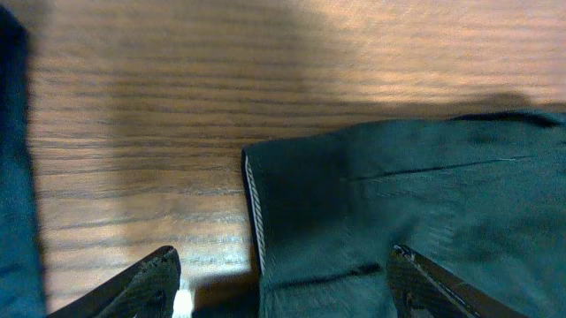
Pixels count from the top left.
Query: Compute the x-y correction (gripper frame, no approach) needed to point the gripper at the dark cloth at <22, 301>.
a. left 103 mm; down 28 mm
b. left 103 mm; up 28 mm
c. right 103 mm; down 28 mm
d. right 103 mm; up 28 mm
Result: a. left 103 mm; down 28 mm
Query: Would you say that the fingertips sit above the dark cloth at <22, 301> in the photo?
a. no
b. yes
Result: b. yes
